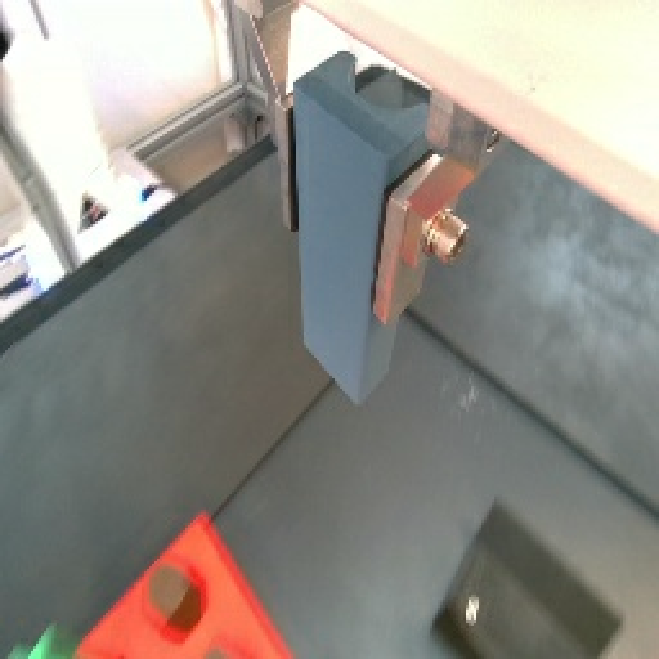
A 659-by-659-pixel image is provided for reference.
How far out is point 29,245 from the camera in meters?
0.494

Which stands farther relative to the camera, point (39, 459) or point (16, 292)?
point (16, 292)

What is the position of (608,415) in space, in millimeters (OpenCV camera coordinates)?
(311, 68, 433)

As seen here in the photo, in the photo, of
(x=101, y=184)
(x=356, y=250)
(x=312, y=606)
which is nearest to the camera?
(x=356, y=250)

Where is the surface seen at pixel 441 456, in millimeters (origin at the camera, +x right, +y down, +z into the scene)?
(135, 106, 453)

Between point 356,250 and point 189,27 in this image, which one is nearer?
point 356,250

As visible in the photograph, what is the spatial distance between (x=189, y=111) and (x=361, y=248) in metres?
0.853

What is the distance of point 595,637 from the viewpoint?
0.348 metres

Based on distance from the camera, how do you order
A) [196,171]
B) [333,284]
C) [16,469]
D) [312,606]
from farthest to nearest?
[196,171] → [312,606] → [16,469] → [333,284]

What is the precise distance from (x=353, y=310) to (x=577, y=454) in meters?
0.416

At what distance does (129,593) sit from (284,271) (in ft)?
0.915

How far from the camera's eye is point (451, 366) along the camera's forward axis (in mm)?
513

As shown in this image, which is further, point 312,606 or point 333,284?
point 312,606

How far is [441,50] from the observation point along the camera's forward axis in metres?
0.076

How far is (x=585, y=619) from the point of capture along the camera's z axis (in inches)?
13.85

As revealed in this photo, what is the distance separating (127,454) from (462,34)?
0.385 metres

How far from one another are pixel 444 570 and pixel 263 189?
1.161 feet

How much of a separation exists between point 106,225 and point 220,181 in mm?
164

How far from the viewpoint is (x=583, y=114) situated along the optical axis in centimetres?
6.5

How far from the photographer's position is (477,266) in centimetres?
50.6

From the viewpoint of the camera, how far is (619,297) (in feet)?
1.418

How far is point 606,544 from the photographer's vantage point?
1.327 ft

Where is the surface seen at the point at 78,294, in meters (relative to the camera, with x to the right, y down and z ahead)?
(-0.218, -0.025, 0.359)
